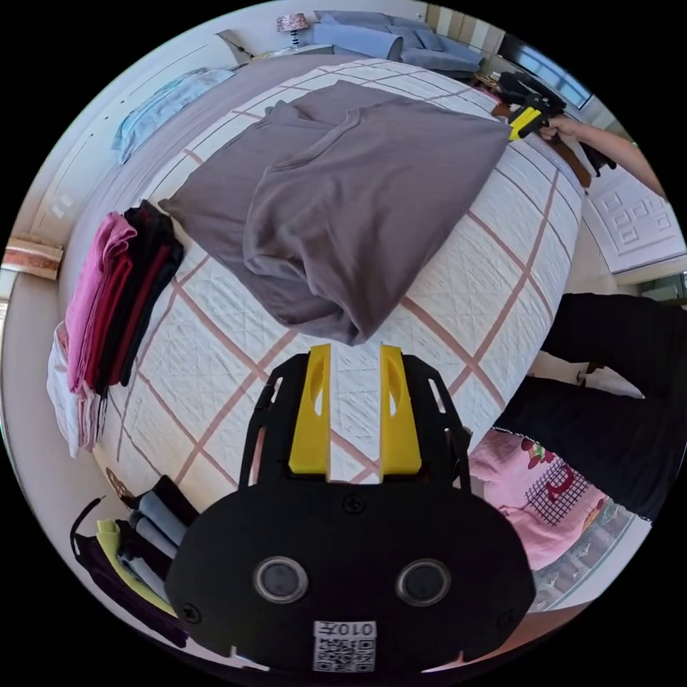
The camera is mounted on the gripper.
How much distance separates the camera from the spot at (x=353, y=340)?
=> 0.265 meters.
Tell me how far into the scene the spot at (x=242, y=361) sits, measured from the camera.
=> 0.280 meters.
Of the spot at (x=431, y=192) and the spot at (x=407, y=405), which has the smaller depth?
=> The spot at (x=407, y=405).
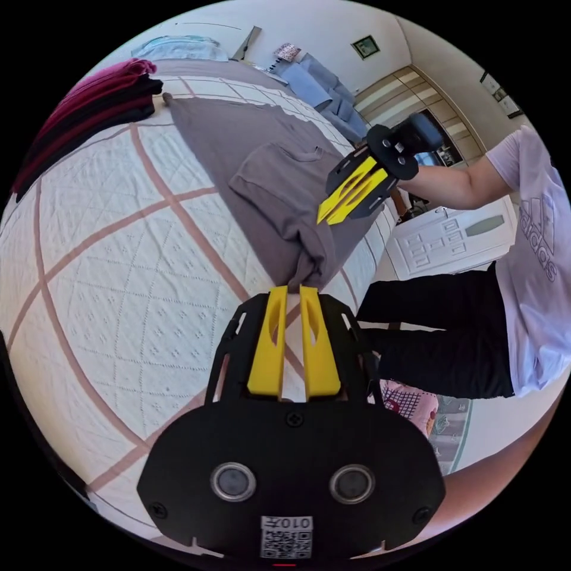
How much distance separates the camera from the spot at (x=242, y=383)?
=> 0.062 meters.
Tell me how far into the scene the spot at (x=228, y=251) sits, measured from the camera.
=> 0.181 meters.
Of the spot at (x=172, y=371) and the spot at (x=372, y=254), which has the smaller depth?
=> The spot at (x=172, y=371).
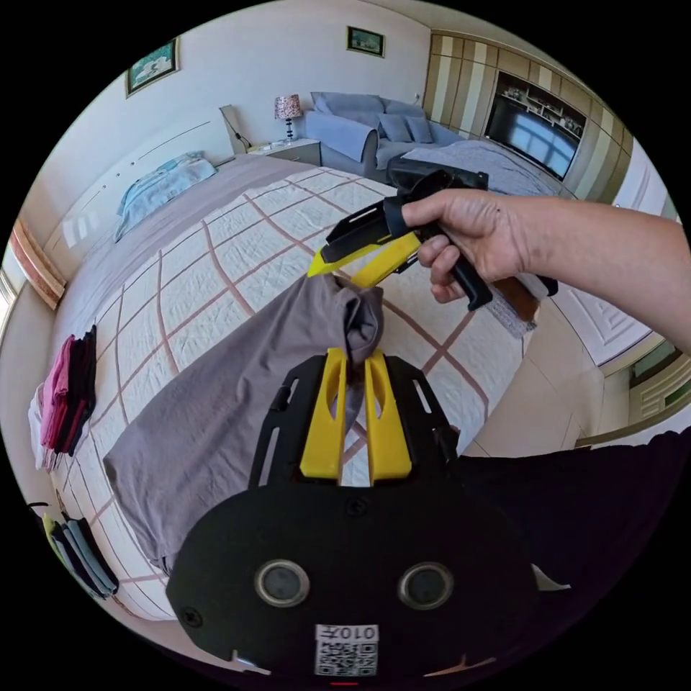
How much distance separates the camera from the spot at (x=263, y=348)?
=> 0.303 meters.
Tell me how far into the scene the spot at (x=210, y=417) sits, measured from the camera.
=> 0.271 meters.
Of the spot at (x=245, y=425) and the spot at (x=254, y=223), which has the smaller depth?
=> The spot at (x=245, y=425).
